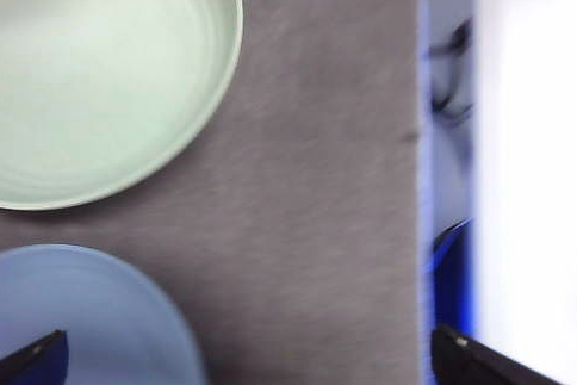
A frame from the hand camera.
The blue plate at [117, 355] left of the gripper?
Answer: yes
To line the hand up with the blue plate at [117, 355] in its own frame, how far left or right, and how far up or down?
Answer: 0.08 m left, then 0.10 m down
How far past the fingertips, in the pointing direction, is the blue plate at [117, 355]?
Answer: 0.16 m
